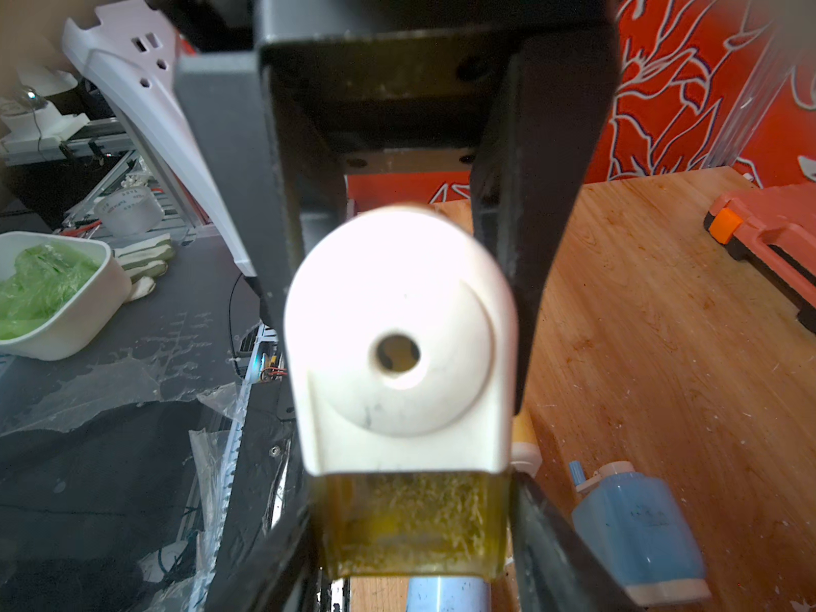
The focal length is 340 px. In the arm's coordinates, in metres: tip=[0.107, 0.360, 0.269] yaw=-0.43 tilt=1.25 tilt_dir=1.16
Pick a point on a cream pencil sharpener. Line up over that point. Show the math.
Cream pencil sharpener: pixel (398, 339)
Going straight down, the gripper lands at: (431, 587)
Gap right in the image ≈ -0.002 m
Gap up in the image ≈ 0.008 m
Image right, in the arm's axes = (cos(yaw), sin(yaw)) = (cos(-0.43), sin(-0.43)) = (0.909, -0.417)
Image up, in the arm's axes = (-sin(yaw), cos(yaw)) = (0.417, 0.909)
Move = gap right * image right + gap up * image up = -0.002 * (0.909, -0.417) + 0.008 * (0.417, 0.909) = (0.002, 0.008) m
New position = tip + move = (0.107, 0.360) + (0.002, 0.008) = (0.109, 0.368) m
Distance to move = sqrt(0.002^2 + 0.008^2) = 0.008 m
Lined up to begin with (within 0.02 m)? 0.008 < 0.02, so yes
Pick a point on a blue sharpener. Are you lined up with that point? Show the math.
Blue sharpener: pixel (636, 530)
Going straight down, the gripper lands at: (431, 587)
Gap right in the image ≈ 0.138 m
Gap up in the image ≈ 0.030 m
Image right, in the arm's axes = (cos(yaw), sin(yaw)) = (cos(-0.43), sin(-0.43)) = (0.909, -0.417)
Image up, in the arm's axes = (-sin(yaw), cos(yaw)) = (0.417, 0.909)
Move = gap right * image right + gap up * image up = 0.138 * (0.909, -0.417) + 0.030 * (0.417, 0.909) = (0.138, -0.030) m
New position = tip + move = (0.107, 0.360) + (0.138, -0.030) = (0.245, 0.330) m
Distance to move = sqrt(0.138^2 + (-0.030)^2) = 0.141 m
Lined up (within 0.02 m)? 0.141 >= 0.02, so no
